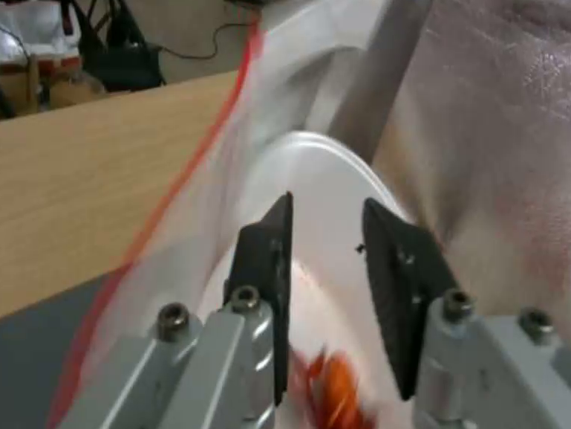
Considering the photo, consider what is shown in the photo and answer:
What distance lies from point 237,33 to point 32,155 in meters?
2.151

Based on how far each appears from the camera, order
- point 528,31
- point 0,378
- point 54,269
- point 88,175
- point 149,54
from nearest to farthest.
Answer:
point 528,31, point 0,378, point 54,269, point 88,175, point 149,54

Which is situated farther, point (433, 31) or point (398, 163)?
point (398, 163)

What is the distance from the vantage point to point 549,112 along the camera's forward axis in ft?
0.866

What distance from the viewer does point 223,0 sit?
2.685 metres

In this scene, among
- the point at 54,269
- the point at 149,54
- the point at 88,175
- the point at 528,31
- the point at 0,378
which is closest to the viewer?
the point at 528,31

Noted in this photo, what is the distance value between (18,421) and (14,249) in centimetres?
16.0

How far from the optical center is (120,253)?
0.429 meters

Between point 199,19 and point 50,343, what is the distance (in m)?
2.408

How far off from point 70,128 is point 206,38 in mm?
1996

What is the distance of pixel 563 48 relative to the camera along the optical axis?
0.257 metres

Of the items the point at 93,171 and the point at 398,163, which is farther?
the point at 93,171

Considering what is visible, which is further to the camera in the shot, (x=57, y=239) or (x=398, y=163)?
(x=57, y=239)

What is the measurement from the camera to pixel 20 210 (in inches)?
17.43

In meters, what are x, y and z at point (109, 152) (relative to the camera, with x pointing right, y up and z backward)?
(-0.249, 0.065, -0.519)

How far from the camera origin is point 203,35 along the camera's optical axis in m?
2.383

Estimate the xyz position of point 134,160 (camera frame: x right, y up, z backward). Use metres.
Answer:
(-0.212, 0.057, -0.516)

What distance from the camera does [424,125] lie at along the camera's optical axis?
0.322 m

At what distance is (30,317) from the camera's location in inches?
14.63

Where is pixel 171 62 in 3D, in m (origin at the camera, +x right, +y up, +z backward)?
(-0.668, 0.675, -2.163)

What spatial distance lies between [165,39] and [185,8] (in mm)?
354

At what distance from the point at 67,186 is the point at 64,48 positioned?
1333 mm

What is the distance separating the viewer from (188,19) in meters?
2.459
